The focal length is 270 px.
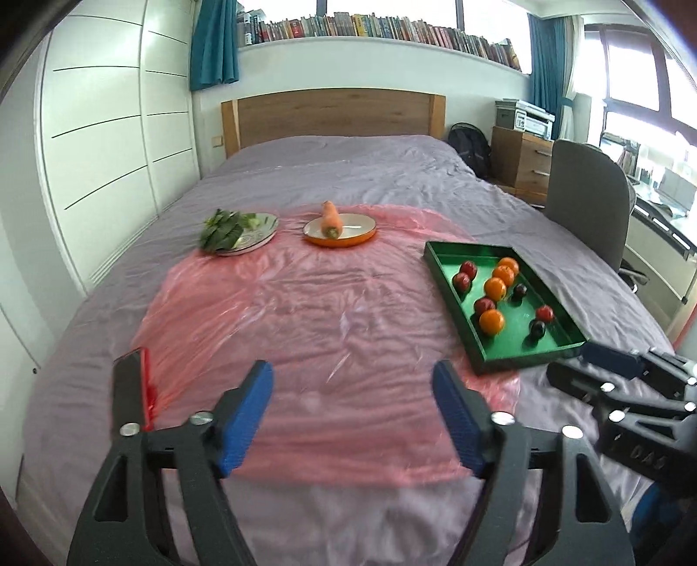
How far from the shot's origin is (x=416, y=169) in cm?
115.9

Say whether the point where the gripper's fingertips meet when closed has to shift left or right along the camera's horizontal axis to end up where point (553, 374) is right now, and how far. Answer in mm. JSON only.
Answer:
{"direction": "right", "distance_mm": 126}

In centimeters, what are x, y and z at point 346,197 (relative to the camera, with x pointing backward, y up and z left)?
(-81.7, 30.8, 1.1)

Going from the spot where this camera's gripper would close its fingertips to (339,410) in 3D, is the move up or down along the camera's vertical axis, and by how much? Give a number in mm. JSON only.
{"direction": "down", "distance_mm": 93}

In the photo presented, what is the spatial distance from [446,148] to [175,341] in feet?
5.661

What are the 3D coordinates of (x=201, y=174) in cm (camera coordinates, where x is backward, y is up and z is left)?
(-170.8, 93.2, 116.5)

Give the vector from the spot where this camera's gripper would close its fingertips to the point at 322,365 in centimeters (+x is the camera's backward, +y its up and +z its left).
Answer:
(-19.2, -5.4, 3.4)

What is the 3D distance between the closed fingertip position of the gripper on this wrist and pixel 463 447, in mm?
72

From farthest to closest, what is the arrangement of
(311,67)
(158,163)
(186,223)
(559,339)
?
(311,67), (158,163), (186,223), (559,339)

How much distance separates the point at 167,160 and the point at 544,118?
8.629 feet

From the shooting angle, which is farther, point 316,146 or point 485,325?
point 316,146

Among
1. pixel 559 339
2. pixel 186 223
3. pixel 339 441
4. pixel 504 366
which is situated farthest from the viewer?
pixel 186 223

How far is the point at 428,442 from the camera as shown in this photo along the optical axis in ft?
0.773

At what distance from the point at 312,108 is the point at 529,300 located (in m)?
1.740

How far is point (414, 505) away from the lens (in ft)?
0.601

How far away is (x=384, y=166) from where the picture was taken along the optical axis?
115.7 centimetres

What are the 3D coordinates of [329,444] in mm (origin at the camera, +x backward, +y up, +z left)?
(-238, -152, 21)

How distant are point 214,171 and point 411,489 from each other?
62.51 inches

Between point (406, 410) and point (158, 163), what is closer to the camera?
point (406, 410)

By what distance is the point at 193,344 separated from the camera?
1.104 feet

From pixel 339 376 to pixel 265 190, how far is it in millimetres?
818

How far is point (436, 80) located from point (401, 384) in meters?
2.043

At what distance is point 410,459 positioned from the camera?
0.729 ft

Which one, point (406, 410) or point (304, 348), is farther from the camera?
point (304, 348)

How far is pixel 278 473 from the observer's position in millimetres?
211

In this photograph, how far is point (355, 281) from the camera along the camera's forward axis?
455mm

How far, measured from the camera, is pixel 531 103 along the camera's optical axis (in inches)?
54.91
